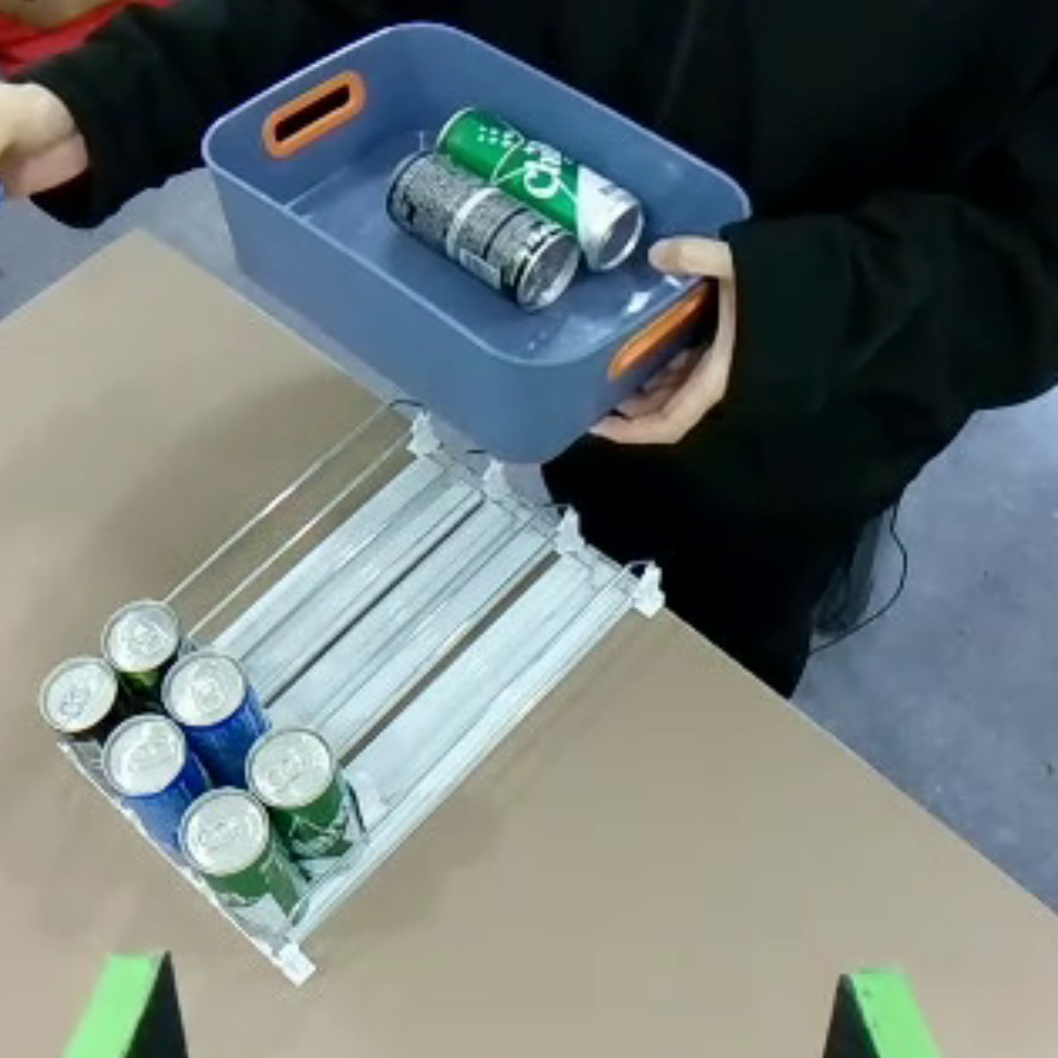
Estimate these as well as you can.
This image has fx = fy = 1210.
1. Need to know the nearer one: the dark can @ (522, 253) or the rack @ (401, 606).
the dark can
2. Looking at the picture, what's the actual width of the green can @ (297, 777)? I need it in cm.
about 4.8 centimeters
3. Give an estimate of the distance between the rack @ (401, 606) and the dark can @ (522, 253). I need it in cm.
about 31.5 centimeters
4. The green can @ (297, 777) — depth? I need it in cm.
about 67.6 centimeters
